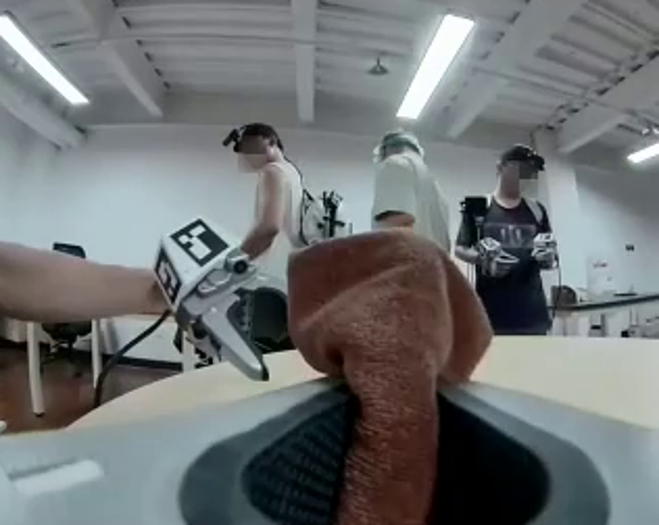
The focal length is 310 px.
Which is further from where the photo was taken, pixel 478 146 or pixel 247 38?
pixel 478 146

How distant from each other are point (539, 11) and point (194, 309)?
2760 mm

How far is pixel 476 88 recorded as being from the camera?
8.572ft

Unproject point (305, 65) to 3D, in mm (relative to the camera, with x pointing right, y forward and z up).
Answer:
(-274, 2490, 1718)

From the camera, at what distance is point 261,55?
8.919ft

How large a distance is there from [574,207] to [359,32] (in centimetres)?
331.4

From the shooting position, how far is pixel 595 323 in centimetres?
297.6

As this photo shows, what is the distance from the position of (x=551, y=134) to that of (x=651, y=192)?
220.6cm

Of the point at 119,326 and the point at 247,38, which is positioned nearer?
the point at 247,38

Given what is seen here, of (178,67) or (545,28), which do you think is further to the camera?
(178,67)

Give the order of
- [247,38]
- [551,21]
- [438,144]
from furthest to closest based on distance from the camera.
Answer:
[438,144] → [247,38] → [551,21]

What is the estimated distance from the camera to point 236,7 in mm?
2071

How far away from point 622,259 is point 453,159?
291.9 centimetres

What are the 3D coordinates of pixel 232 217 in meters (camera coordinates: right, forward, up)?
(-1.061, 3.426, 0.469)

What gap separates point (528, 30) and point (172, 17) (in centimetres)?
300.7

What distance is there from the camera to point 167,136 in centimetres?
346.4

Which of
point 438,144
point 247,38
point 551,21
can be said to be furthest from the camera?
point 438,144

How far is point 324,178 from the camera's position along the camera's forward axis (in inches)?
134.89

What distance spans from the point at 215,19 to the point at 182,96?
1.44 metres

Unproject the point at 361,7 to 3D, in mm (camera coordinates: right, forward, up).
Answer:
(166, 1995, 1989)

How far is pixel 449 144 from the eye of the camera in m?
3.44

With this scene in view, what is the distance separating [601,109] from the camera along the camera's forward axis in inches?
95.26

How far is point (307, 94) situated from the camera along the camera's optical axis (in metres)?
2.92
